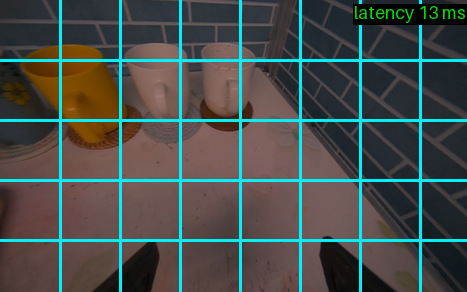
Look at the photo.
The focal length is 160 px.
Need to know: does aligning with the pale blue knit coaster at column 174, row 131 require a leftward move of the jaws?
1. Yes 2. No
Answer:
1. Yes
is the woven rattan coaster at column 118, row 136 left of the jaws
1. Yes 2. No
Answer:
1. Yes
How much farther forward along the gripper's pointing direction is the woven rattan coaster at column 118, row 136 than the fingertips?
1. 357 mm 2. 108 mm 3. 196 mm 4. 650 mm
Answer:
3. 196 mm
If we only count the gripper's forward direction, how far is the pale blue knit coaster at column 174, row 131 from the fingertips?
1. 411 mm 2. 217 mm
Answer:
2. 217 mm
